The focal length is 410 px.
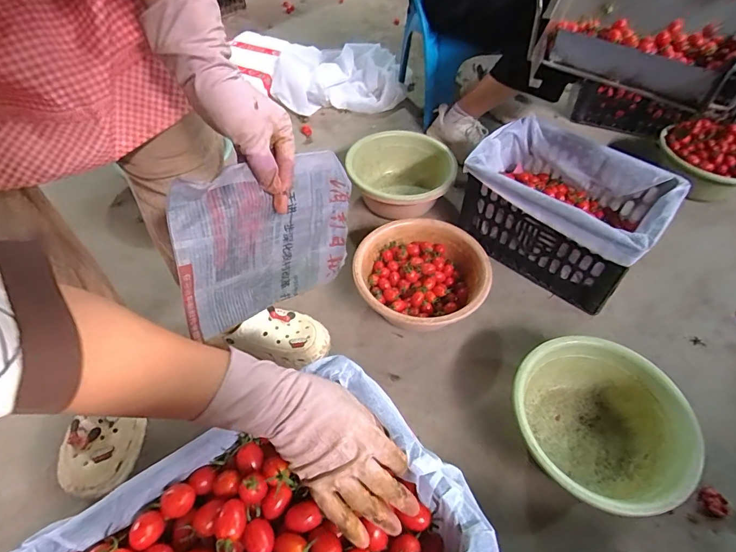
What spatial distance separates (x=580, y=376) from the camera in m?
0.732

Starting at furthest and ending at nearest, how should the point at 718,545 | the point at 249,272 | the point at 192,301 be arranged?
the point at 718,545
the point at 249,272
the point at 192,301

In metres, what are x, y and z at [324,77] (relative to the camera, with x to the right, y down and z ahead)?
(-0.144, -0.660, 1.374)

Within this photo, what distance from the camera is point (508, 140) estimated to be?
956 millimetres

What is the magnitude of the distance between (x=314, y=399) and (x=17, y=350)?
213mm

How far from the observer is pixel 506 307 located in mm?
876

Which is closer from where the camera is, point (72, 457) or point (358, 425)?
point (358, 425)

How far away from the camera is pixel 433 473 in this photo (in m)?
0.390

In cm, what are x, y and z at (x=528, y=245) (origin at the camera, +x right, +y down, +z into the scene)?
(34.8, -6.6, 87.9)

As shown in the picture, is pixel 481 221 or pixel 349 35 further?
pixel 349 35

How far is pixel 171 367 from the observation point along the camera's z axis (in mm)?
311

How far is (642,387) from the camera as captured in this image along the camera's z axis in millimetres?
661

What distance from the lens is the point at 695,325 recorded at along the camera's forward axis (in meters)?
0.816

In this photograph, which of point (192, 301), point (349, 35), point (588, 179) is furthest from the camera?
point (349, 35)

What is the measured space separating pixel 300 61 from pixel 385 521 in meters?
1.408

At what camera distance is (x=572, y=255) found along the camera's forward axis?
0.811m

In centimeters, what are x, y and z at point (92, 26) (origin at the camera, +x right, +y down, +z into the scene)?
(-24.9, -22.6, 38.2)

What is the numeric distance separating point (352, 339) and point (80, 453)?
0.467 meters

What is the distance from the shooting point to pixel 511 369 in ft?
2.491

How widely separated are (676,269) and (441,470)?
30.96 inches

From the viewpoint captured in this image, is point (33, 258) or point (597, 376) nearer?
point (33, 258)

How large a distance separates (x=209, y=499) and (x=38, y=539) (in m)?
0.137

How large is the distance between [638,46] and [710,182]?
0.446 meters
